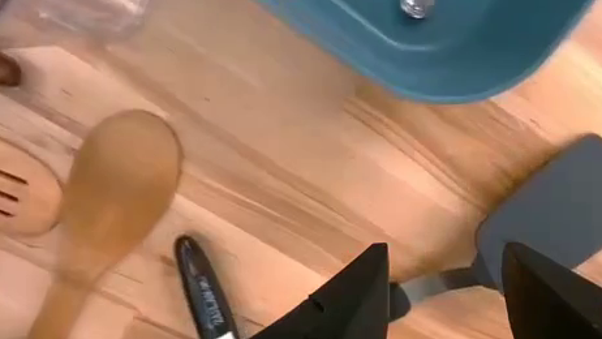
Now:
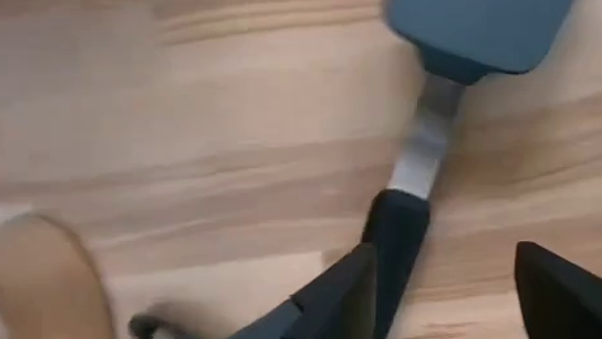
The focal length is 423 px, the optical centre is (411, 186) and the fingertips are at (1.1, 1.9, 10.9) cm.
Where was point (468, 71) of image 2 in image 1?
[483, 279]
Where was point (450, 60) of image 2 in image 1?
[481, 270]
